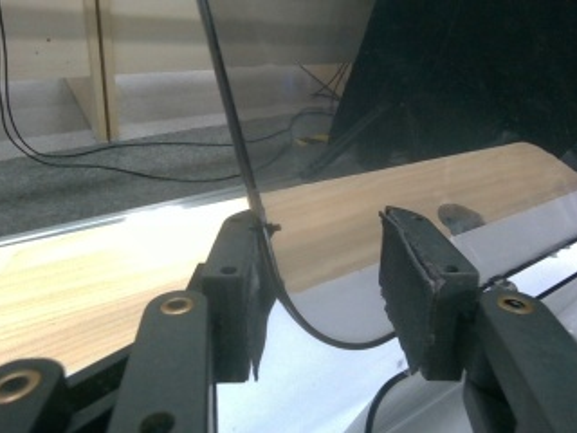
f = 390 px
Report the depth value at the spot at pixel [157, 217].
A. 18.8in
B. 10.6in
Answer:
B. 10.6in
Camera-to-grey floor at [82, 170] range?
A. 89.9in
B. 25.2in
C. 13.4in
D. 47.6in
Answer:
D. 47.6in
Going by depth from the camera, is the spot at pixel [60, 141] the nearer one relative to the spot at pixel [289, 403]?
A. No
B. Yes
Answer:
A. No
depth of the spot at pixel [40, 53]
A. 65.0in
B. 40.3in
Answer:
B. 40.3in
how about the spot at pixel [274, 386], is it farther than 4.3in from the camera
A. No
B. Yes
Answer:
B. Yes
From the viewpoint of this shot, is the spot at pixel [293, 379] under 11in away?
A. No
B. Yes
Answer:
B. Yes
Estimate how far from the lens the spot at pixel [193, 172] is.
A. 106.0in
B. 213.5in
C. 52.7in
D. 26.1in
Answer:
C. 52.7in
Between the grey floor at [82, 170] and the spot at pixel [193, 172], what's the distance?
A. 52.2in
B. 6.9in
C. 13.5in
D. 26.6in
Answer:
C. 13.5in
